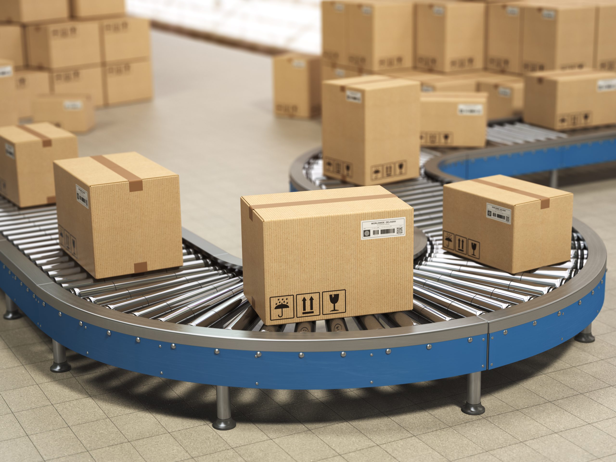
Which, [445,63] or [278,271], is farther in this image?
[445,63]

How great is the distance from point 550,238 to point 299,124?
5.82 meters

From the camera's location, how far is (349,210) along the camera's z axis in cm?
309

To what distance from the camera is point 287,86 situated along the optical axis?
9359 mm

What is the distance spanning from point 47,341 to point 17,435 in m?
0.91

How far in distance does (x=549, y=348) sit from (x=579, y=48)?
5.01 m

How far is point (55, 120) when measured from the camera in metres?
8.47

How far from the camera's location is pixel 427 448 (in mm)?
2977

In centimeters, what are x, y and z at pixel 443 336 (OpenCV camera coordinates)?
(52, 40, 304)

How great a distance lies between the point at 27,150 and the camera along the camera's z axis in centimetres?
483

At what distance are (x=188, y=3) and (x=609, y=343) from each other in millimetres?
16232

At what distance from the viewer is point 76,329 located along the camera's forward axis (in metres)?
3.33

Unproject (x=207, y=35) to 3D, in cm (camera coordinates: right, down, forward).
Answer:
(-215, -420, 1698)

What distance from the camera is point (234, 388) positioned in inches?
136

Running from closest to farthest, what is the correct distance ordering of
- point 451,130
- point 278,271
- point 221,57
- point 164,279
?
point 278,271 < point 164,279 < point 451,130 < point 221,57

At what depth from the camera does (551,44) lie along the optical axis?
7.43 meters

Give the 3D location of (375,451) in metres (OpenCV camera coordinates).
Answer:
(0.25, 0.82, 2.97)

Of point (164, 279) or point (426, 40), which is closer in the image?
point (164, 279)

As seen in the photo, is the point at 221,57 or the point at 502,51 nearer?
the point at 502,51

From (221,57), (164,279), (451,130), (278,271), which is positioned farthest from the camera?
(221,57)

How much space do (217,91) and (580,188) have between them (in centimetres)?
582

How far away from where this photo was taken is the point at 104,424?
3172 millimetres

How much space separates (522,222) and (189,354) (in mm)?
1562
